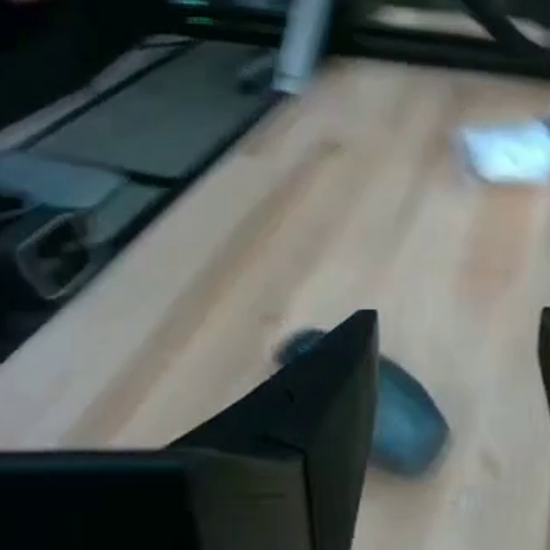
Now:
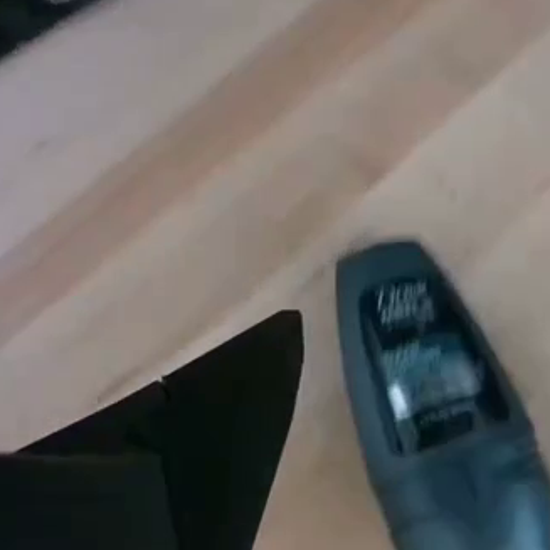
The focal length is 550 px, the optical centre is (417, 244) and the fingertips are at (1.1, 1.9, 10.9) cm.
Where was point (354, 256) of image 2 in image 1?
[291, 337]
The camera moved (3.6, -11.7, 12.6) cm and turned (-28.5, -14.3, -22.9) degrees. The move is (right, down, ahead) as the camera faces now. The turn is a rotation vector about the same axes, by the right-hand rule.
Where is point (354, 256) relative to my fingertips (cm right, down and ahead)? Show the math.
In image 1: (291, 337)
Lens distortion: small
Without the rotation = (291, 337) rotated by (28.5, 14.3, 22.9) degrees = (456, 32)
Parallax in y = 32 − 256 = -224 px
Pixels from centre = 32 − 244 = -212 px
Depth = (focal length × move down − pixels from centre × move ahead) ÷ parallax = (550 × (-11.7) − (-212) × 12.6) ÷ (-224) = (-6435 − (-2671.2)) ÷ (-224) = -3763.8 ÷ (-224) = 16.8 cm
Right of the camera = (x − centre x) × depth ÷ focal length = (354 − 417) × 16.8 ÷ 550 = -1.9 cm
Down from the camera = (y − centre y) × depth ÷ focal length = (256 − 244) × 16.8 ÷ 550 = 0.4 cm
Offset = (right, down, depth) − fingertips = (-1.9, 0.4, 16.8) − (1.1, 1.9, 10.9) = (-3.0, -1.5, 5.9) cm
Between the fingers? no
